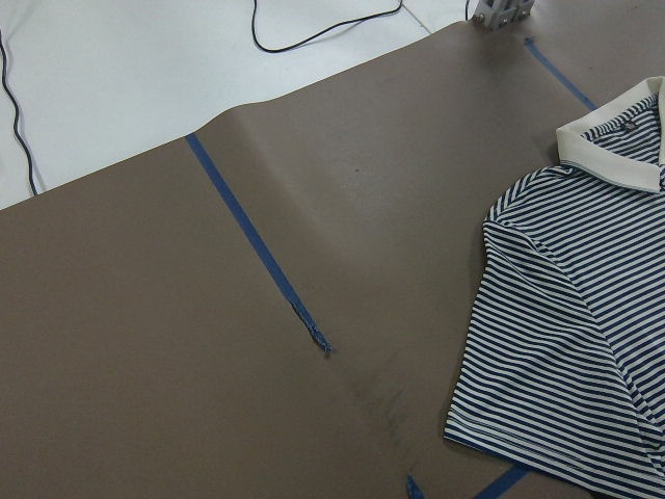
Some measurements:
Tell me the distance from the viewpoint to pixel (x=53, y=483).
A: 0.331 m
B: 0.160 m
Answer:
A: 0.331 m
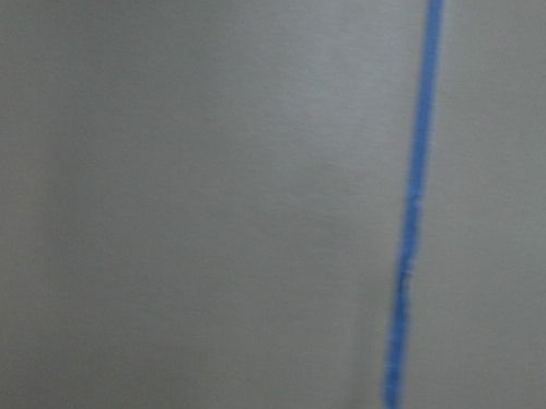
Tell me the distance from the viewpoint to pixel (x=388, y=323).
A: 1.182 m
B: 0.574 m
C: 0.136 m
D: 0.279 m
Answer:
D: 0.279 m
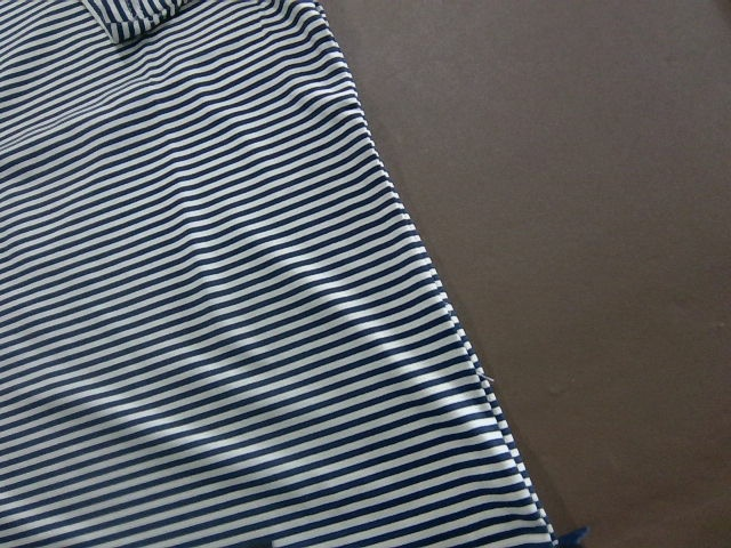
Tell me the distance from the viewpoint to pixel (x=239, y=468).
A: 0.115 m
B: 0.251 m
Answer:
B: 0.251 m
